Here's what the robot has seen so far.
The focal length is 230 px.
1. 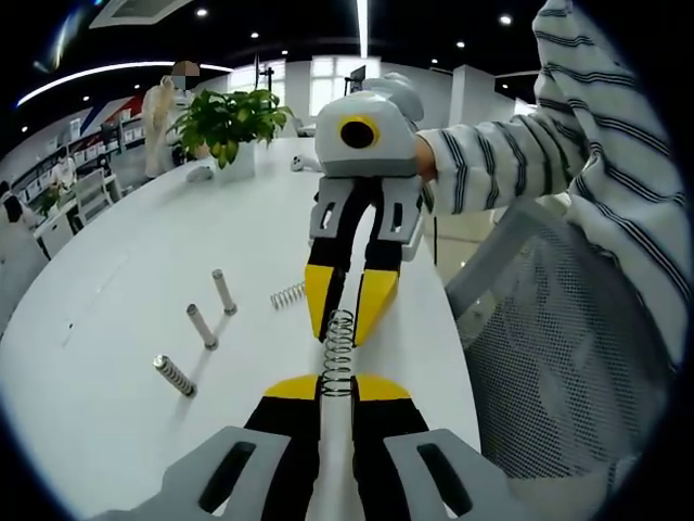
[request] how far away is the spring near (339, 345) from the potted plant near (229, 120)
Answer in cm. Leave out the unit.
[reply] 68.7
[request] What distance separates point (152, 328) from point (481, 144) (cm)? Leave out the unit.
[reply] 45.9
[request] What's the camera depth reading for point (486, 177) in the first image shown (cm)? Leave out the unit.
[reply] 21.4
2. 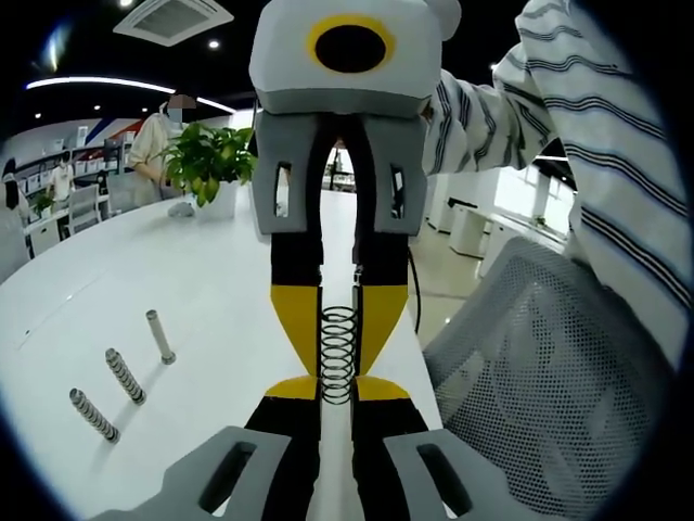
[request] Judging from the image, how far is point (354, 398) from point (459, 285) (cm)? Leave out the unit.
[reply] 260.1
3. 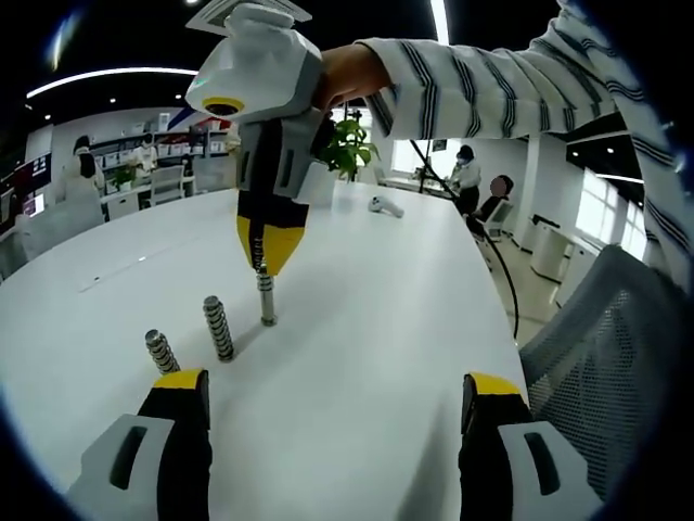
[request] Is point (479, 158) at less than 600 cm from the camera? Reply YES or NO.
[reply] YES
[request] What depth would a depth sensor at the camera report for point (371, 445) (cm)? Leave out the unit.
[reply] 11.4
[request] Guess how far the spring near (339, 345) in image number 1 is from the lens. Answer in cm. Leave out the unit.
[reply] 13.0
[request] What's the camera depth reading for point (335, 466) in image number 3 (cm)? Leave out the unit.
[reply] 10.0
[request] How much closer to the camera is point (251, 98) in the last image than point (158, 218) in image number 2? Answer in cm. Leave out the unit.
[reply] 55.5
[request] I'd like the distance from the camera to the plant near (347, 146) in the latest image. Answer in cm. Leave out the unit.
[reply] 64.7
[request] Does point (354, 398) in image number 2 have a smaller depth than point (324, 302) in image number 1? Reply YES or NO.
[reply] YES
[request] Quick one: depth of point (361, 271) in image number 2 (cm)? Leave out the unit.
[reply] 9.8
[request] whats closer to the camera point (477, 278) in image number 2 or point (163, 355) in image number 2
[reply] point (163, 355) in image number 2
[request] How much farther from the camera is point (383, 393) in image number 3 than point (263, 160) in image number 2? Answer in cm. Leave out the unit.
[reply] 6.2
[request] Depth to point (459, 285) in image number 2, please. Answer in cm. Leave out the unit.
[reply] 232.1
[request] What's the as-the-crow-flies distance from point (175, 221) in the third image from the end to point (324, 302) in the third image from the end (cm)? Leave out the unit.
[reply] 50.8
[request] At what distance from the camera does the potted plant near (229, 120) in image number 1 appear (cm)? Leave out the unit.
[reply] 50.6
